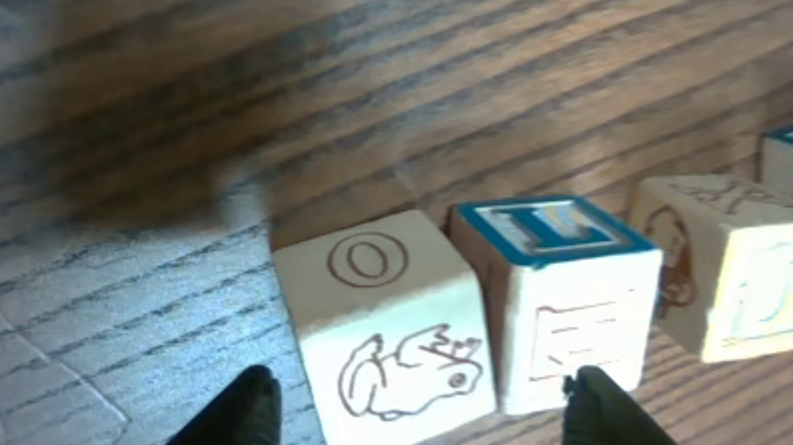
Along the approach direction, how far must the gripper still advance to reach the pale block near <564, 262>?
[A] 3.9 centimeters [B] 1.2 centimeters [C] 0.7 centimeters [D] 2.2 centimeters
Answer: D
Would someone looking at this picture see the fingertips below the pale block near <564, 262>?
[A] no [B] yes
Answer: B
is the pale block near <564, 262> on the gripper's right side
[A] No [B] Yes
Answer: B
